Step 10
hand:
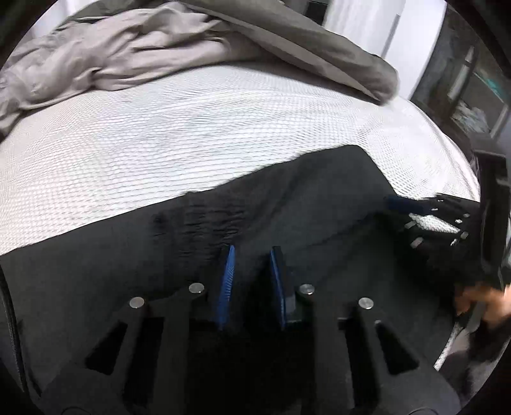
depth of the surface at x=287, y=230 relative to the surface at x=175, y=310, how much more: about 3.3 inches
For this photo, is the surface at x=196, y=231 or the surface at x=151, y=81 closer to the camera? the surface at x=196, y=231
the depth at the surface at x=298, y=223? about 6.2 inches
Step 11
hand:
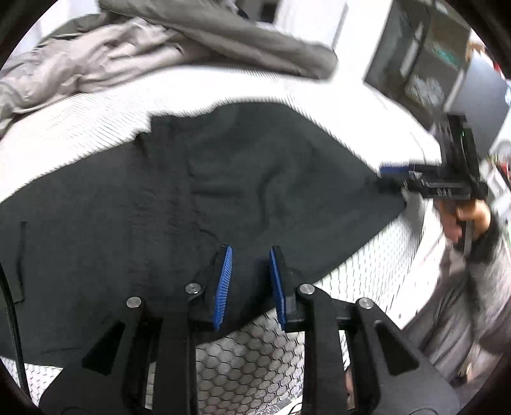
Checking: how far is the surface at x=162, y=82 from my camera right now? about 18.2 inches
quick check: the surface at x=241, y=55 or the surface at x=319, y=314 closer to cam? the surface at x=319, y=314
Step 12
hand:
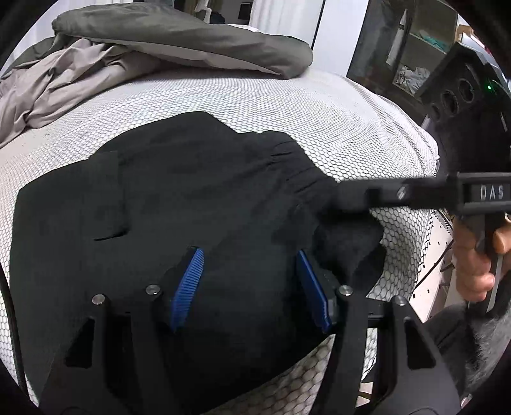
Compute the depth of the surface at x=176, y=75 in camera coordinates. about 19.9 inches
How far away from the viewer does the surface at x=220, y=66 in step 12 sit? about 19.7 inches
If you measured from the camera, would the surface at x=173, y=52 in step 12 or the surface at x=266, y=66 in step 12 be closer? the surface at x=173, y=52 in step 12
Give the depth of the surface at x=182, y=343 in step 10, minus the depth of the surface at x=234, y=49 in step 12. -15.7 inches
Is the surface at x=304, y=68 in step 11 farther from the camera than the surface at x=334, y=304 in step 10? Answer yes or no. yes
